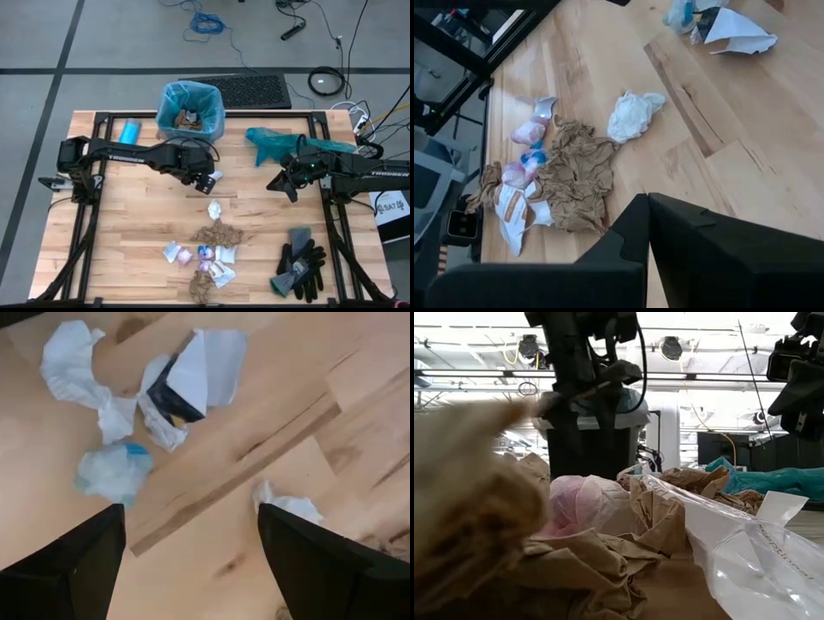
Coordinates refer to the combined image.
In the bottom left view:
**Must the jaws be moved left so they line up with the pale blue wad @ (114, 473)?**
Yes.

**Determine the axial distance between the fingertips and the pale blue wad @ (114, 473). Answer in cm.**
Roughly 6.2cm.

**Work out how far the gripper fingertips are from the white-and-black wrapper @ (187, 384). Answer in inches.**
Roughly 3.7in.

